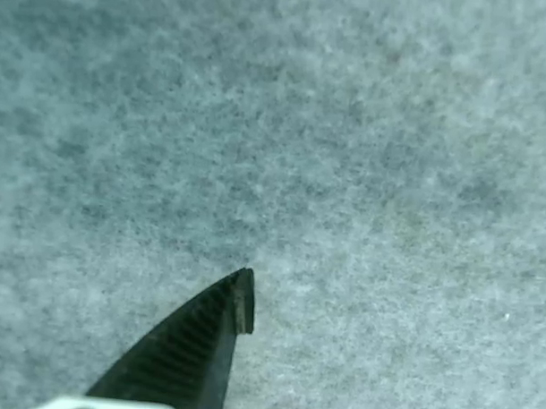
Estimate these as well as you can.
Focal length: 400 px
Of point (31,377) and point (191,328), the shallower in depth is point (191,328).
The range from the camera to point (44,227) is 5.0 in.
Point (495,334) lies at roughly 5.4 in from the camera.
